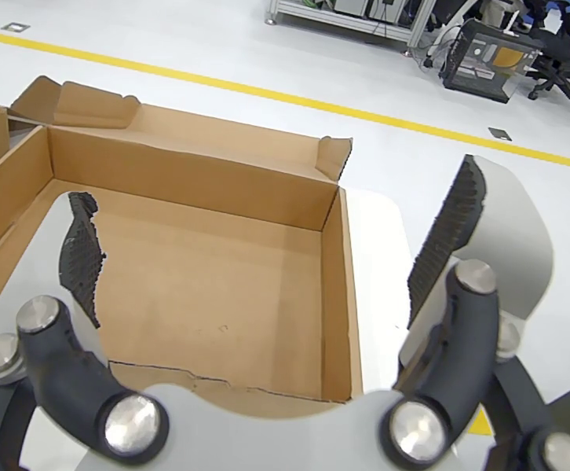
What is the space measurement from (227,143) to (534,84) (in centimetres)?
313.5

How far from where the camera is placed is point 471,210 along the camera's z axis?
0.095 metres

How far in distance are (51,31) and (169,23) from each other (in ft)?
2.241

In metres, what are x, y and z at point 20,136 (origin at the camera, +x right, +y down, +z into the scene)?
(-0.302, -0.109, 0.402)

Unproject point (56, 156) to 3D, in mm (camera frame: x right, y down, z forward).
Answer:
(-247, -82, 386)

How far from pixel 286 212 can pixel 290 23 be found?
259.6 cm

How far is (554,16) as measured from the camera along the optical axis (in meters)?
2.824

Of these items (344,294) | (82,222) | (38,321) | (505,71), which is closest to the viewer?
(38,321)

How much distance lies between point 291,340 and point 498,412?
0.862 ft

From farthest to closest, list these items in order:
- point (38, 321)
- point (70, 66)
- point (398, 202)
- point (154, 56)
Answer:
point (154, 56)
point (70, 66)
point (398, 202)
point (38, 321)

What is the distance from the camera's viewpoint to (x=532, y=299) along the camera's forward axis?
9.3 centimetres

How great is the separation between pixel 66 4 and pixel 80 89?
248.2cm

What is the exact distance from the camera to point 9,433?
76 mm

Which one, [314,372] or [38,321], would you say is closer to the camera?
[38,321]

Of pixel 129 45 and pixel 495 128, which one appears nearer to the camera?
pixel 129 45

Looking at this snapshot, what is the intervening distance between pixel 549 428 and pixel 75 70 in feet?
7.039

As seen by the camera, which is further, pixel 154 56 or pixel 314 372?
pixel 154 56

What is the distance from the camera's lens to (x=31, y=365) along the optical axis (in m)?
0.075

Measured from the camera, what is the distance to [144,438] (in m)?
0.058

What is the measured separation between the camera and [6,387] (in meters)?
0.079

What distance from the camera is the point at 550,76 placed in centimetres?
251.1

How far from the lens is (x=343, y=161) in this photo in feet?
1.335

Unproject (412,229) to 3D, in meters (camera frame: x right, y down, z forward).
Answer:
(0.481, -0.022, 1.486)
